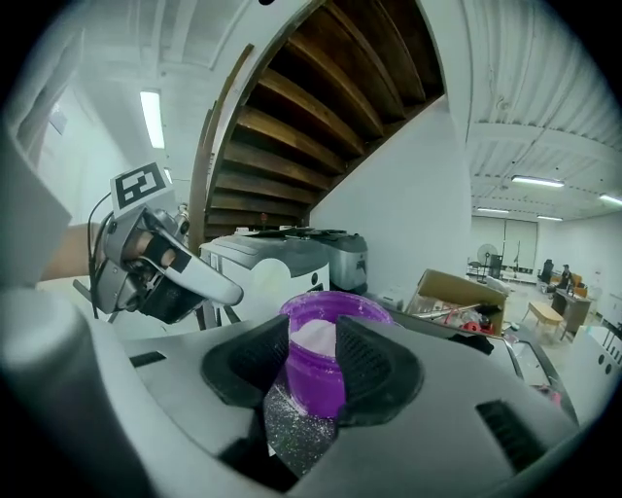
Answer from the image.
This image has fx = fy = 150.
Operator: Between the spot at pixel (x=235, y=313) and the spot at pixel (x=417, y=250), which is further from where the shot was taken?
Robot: The spot at pixel (x=417, y=250)
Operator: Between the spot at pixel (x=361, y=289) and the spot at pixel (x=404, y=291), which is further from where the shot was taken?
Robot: The spot at pixel (x=361, y=289)
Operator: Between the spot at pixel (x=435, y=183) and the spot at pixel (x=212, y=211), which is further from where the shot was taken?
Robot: The spot at pixel (x=212, y=211)
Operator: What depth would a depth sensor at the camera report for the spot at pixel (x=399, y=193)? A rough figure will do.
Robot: 47 inches
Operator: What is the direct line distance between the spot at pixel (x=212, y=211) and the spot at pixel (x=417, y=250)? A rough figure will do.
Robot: 81 inches
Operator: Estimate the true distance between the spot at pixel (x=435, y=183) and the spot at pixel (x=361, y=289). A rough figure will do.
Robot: 45 inches
